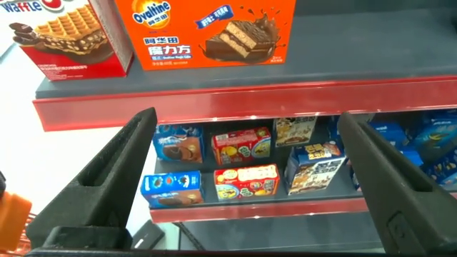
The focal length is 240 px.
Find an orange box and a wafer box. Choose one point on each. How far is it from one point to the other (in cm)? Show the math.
Orange box: pixel (216, 33), depth ≈ 24.6 cm
Wafer box: pixel (67, 32), depth ≈ 23.2 cm
Gap in the image plane ≈ 14.9 cm
Depth gap = 24.6 - 23.2 = 1.4 cm
Total distance = sqrt(gap in the image plane^2 + depth gap^2) = sqrt(14.9^2 + 1.4^2) = 15.0 cm
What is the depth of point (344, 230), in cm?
86.7
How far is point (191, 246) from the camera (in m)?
0.911
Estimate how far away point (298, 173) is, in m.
0.517
